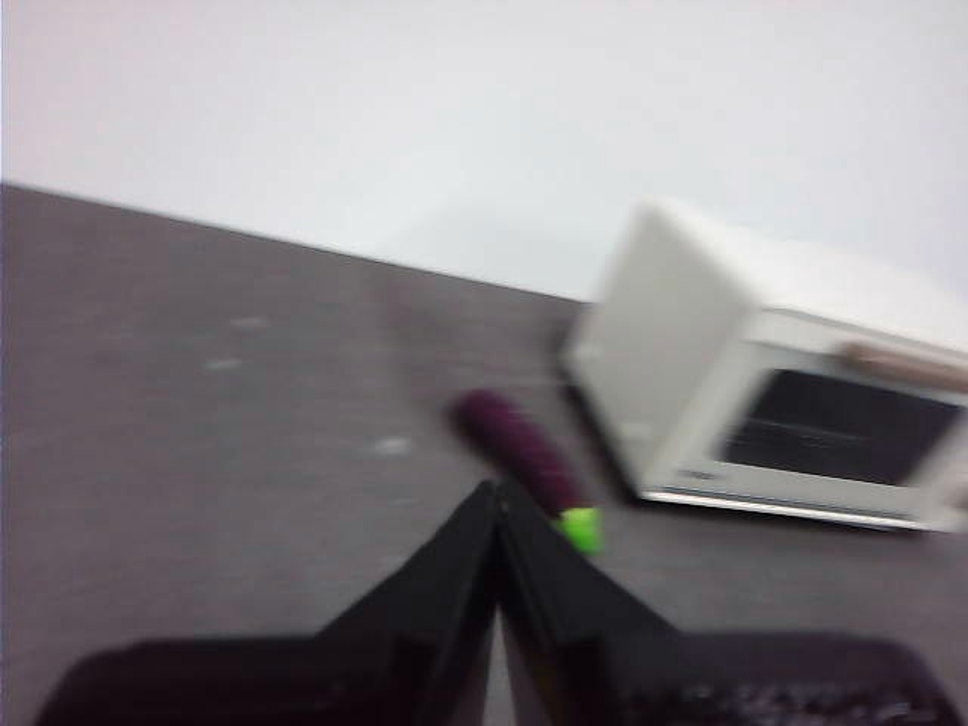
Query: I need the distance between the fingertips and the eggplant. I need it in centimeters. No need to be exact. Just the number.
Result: 39
